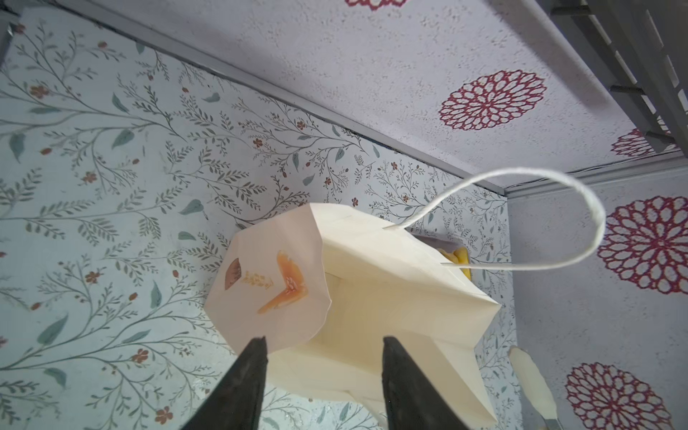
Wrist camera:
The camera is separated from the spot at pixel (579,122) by 0.496m.
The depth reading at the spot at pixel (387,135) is 0.587m.
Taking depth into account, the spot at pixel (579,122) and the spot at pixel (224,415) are 0.739m apart.
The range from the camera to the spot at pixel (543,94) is 0.436m.
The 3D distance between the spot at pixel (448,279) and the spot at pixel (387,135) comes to 0.421m.
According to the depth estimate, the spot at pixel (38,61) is 0.293m from the camera.
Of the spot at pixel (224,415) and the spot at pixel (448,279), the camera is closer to the spot at pixel (224,415).
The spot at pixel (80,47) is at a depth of 0.314m.
